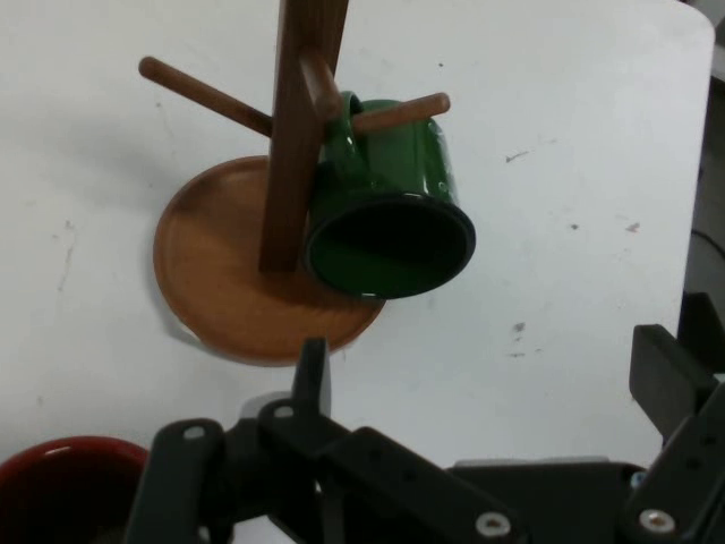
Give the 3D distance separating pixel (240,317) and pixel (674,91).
44.4 cm
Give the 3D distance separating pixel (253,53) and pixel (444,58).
15.8 cm
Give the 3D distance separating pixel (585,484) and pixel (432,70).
49.2 cm
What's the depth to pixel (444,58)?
57.0 cm
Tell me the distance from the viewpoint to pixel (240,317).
40.2 cm
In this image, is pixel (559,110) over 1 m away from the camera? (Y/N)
N
